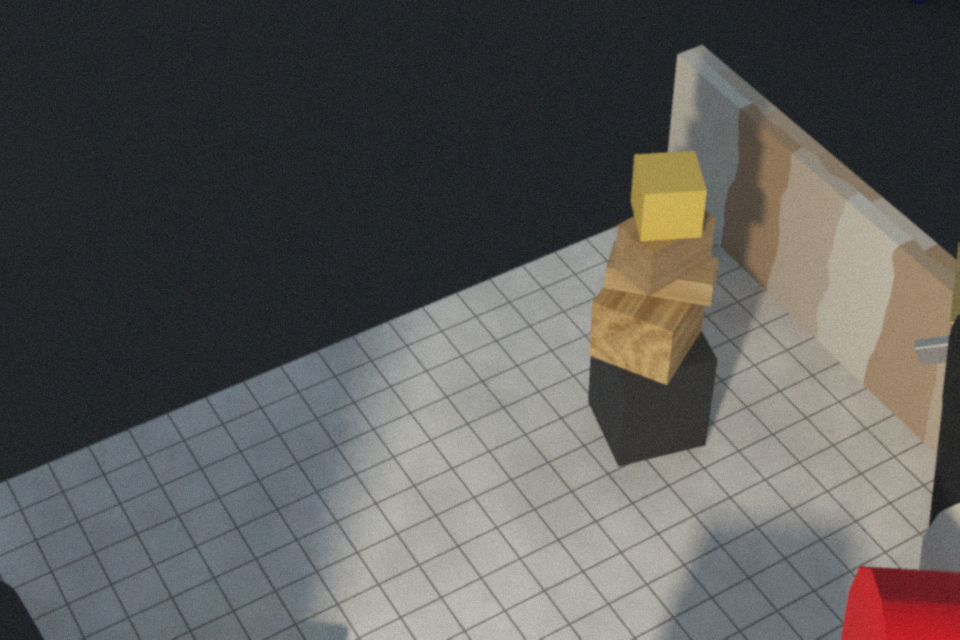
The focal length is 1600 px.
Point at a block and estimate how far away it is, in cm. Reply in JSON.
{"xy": [660, 255], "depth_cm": 85.0}
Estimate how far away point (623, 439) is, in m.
0.940
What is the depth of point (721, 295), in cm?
105.9
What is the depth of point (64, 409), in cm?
214.0
